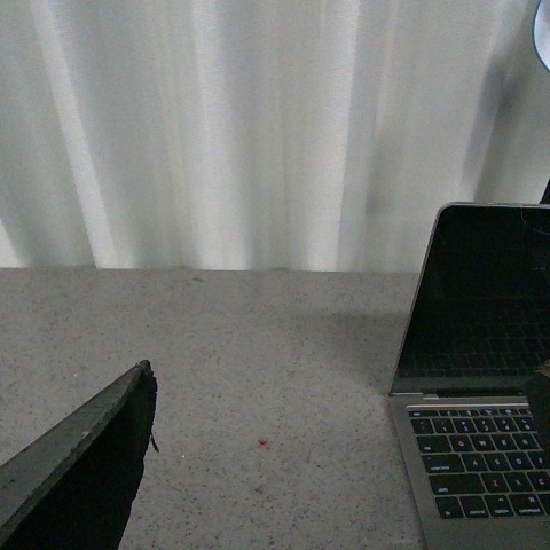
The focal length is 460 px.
Question: Homework: in the wrist camera image, how far above or below the gripper axis is the keyboard at pixel x=482, y=458?
A. down by 24.3 centimeters B. up by 24.3 centimeters
Answer: A. down by 24.3 centimeters

Question: How far is the keyboard at pixel x=482, y=458 beyond where the jaws currently end, along the gripper axis?
A. 39.2 centimeters B. 17.3 centimeters C. 26.0 centimeters
Answer: B. 17.3 centimeters

Question: Which way is the keyboard at pixel x=482, y=458, left or right of the gripper jaws?
A. right B. left
Answer: A. right

